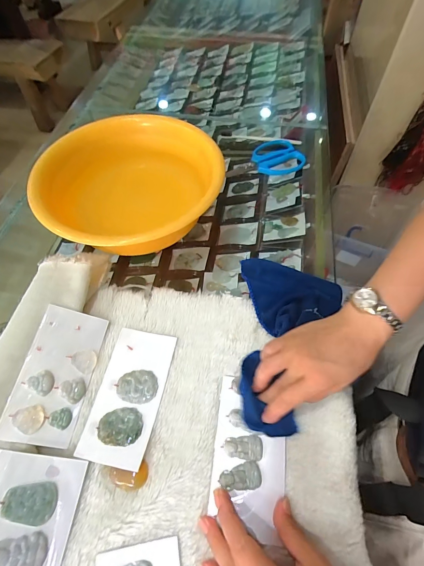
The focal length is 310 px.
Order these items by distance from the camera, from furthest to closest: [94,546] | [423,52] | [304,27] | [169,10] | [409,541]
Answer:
[169,10]
[304,27]
[423,52]
[409,541]
[94,546]

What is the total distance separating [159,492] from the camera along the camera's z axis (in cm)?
31.7

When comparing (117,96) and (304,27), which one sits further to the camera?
(304,27)

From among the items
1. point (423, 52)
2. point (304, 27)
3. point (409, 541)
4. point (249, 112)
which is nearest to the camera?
point (409, 541)

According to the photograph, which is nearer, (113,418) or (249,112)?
(113,418)

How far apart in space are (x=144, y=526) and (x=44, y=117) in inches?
93.80

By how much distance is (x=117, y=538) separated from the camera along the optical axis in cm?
29.9

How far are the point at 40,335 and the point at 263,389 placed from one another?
10.86 inches

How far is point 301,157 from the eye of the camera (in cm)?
59.7

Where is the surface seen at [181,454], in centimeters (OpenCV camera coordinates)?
(-3.3, 18.8, 33.8)

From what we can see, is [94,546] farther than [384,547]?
No

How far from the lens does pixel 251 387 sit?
36.1 cm

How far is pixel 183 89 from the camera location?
0.923m

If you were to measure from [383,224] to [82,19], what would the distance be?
6.818ft

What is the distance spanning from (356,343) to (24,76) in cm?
223.5

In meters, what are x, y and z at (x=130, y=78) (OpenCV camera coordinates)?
(-0.256, -0.639, 0.965)

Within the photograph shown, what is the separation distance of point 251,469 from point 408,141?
1.147 meters

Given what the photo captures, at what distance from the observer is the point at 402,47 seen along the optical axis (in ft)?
2.896

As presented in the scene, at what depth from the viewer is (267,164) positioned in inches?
23.34

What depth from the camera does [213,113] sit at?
0.856 meters

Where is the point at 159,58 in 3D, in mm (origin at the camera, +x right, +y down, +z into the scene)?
(-172, -731, 1005)

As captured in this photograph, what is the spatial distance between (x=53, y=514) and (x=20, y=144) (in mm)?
2333

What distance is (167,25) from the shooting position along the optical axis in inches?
43.97
